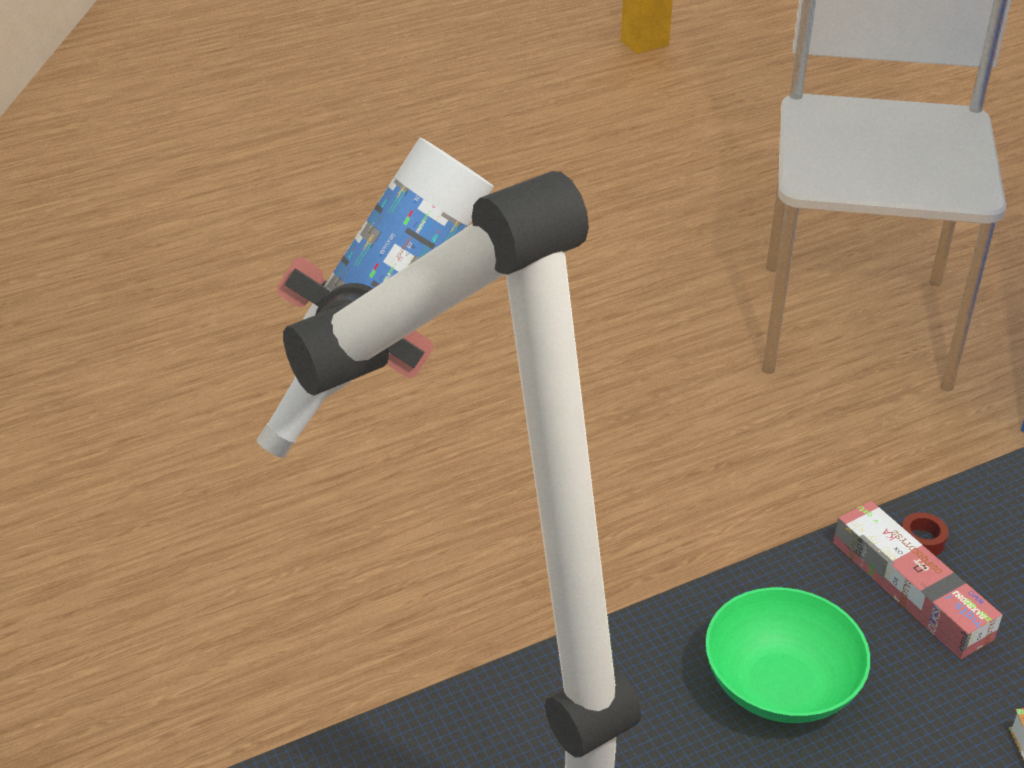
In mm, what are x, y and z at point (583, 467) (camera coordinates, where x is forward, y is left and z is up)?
(1037, -51, -59)

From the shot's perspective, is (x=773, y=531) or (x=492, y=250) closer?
(x=492, y=250)

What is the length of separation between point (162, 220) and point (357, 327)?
2753 mm

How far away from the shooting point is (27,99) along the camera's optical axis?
4088 millimetres

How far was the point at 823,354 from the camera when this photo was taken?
3.225 metres

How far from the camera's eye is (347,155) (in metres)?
3.860

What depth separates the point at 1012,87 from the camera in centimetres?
412.9

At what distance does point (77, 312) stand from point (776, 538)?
166.2 centimetres

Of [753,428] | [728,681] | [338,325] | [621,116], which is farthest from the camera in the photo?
[621,116]

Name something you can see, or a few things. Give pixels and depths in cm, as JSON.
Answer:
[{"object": "box", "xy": [917, 579], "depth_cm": 146.8}]

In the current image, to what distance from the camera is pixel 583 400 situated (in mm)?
3109

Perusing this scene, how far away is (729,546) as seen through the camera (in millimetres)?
2786

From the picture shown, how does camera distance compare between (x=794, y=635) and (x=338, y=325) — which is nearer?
(x=338, y=325)

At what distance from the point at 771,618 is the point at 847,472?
154.5 centimetres

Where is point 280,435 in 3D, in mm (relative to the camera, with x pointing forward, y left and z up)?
(1280, 203, -45)

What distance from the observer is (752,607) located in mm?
1449

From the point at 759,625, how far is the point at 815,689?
84 mm

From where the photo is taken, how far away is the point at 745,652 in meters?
1.440
